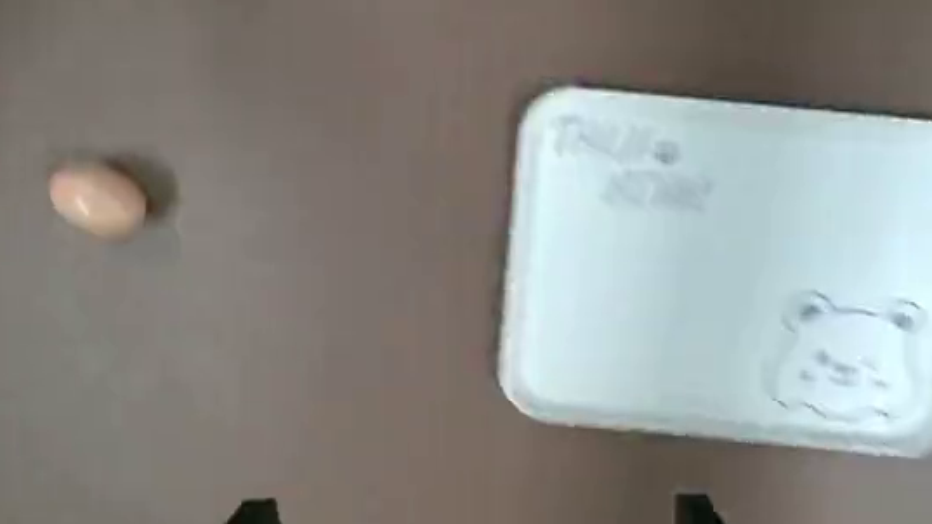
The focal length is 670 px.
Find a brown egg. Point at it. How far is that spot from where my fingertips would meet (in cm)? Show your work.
Where the fingertips would meet: at (484, 500), depth ≈ 15.6 cm
Brown egg: at (99, 200), depth ≈ 42.7 cm
Forward = object depth − fingertip depth = 42.7 − 15.6 = 27.1 cm
Right of the fingertips ≈ -26.1 cm
Down from the fingertips ≈ -9.6 cm
Total distance = √(forward² + right² + down²) = √(27.1² + (-26.1)² + (-9.6)²) = 38.8 cm
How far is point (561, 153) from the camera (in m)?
0.435
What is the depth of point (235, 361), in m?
0.471
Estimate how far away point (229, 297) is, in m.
0.463
